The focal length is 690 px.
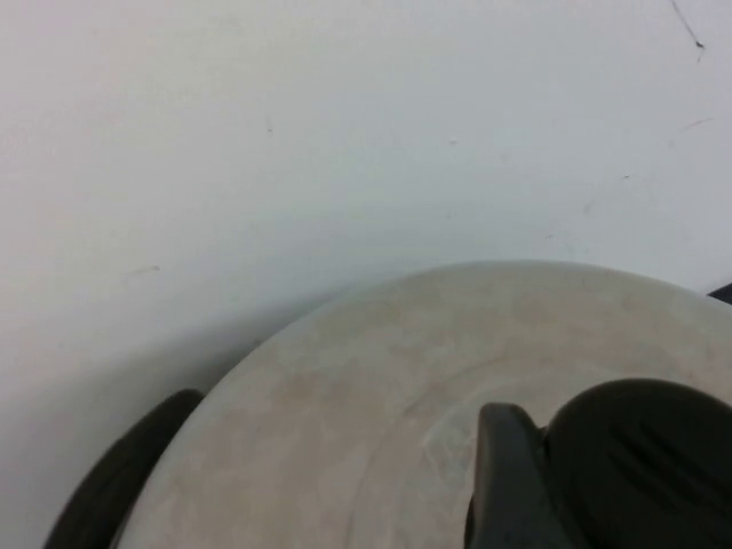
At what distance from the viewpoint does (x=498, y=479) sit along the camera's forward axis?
0.09 metres

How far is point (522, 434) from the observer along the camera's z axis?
0.323 feet

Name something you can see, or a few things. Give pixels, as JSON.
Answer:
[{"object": "black knob", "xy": [642, 464]}]

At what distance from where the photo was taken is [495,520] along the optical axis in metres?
0.08

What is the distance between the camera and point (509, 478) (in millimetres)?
86

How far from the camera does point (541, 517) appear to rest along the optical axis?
7.8 centimetres

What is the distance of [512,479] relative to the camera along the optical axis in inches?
3.38
